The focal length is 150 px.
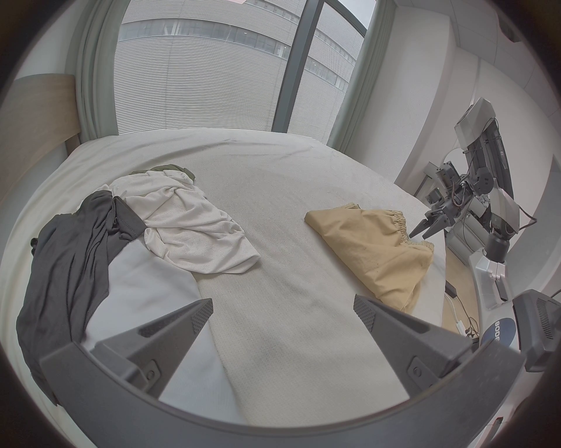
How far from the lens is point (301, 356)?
132mm

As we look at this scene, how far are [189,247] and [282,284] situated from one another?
0.447 feet

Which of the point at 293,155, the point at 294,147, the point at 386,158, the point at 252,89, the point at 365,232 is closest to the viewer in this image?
the point at 365,232

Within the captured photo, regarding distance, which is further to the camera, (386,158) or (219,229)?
(386,158)

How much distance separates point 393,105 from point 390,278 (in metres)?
2.19

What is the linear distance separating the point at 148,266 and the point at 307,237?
0.838 ft

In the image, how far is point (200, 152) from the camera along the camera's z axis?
0.47 metres

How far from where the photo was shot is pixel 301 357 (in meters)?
0.13

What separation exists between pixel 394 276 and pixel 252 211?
0.939 feet

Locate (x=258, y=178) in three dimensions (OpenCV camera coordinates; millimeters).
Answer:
(-61, -130, 416)

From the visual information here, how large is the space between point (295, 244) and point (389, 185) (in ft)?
3.03

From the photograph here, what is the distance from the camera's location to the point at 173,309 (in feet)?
0.42

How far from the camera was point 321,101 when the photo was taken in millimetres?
1305

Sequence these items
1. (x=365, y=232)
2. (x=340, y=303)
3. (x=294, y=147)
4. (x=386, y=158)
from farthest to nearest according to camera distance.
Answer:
(x=386, y=158), (x=294, y=147), (x=365, y=232), (x=340, y=303)

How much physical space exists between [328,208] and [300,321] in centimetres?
29.2

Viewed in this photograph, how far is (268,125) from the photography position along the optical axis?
1.30 metres

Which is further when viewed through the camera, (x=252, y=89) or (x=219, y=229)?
(x=252, y=89)

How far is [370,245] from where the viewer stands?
0.23 meters

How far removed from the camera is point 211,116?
949 mm

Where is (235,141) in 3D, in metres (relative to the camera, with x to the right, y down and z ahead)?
(-0.218, -0.405, 0.662)

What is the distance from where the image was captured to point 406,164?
1.47 m

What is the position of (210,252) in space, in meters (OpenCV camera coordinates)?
(-0.096, 0.039, 0.197)

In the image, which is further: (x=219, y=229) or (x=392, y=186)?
(x=392, y=186)
